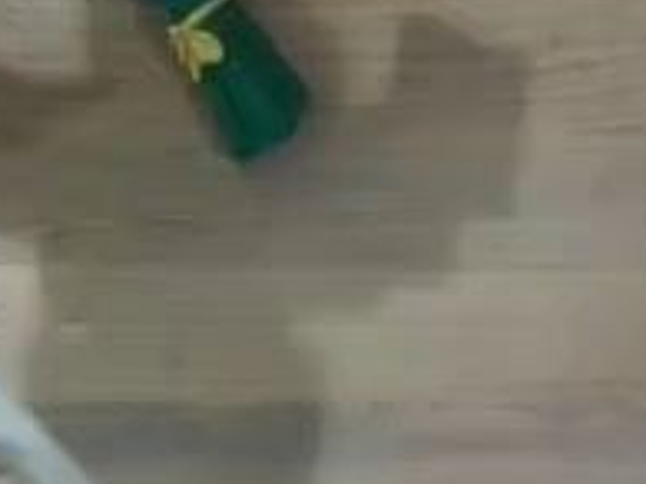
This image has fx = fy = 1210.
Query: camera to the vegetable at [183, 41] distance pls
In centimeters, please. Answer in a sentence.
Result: From where the picture was taken, the vegetable at [183, 41] is about 36.3 centimeters away.
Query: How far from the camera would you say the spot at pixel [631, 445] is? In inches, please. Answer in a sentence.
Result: Looking through the camera, the spot at pixel [631, 445] is about 17.1 inches away.
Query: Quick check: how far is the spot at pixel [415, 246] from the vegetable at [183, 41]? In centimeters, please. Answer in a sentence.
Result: The estimated distance from the vegetable at [183, 41] to the spot at pixel [415, 246] is 10.4 centimeters.
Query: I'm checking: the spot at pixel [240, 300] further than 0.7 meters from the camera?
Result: No
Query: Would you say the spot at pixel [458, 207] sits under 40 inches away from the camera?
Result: Yes
